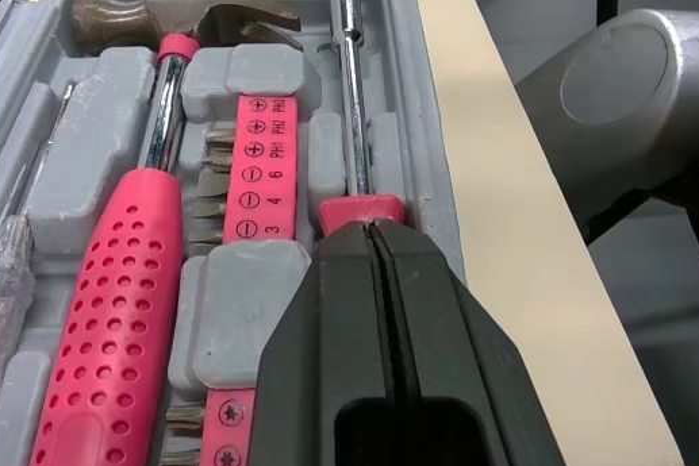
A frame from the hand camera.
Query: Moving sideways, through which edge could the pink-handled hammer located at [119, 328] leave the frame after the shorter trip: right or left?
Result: left
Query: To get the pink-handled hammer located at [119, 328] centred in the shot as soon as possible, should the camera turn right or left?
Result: left
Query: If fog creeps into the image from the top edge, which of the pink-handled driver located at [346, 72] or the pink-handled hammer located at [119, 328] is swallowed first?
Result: the pink-handled driver
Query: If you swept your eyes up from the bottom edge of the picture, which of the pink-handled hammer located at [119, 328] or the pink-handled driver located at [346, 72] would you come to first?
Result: the pink-handled hammer
